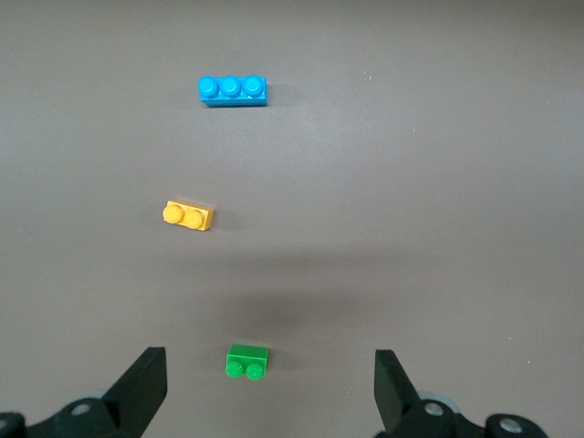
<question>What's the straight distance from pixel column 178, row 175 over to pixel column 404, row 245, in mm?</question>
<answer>375 millimetres</answer>
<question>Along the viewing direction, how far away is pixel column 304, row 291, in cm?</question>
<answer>57.5 centimetres</answer>
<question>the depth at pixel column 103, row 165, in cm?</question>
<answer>55.2 centimetres</answer>
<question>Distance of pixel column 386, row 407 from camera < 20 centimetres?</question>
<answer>yes</answer>
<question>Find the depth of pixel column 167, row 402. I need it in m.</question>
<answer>0.598 metres</answer>
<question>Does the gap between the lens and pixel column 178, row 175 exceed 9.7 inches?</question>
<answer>yes</answer>
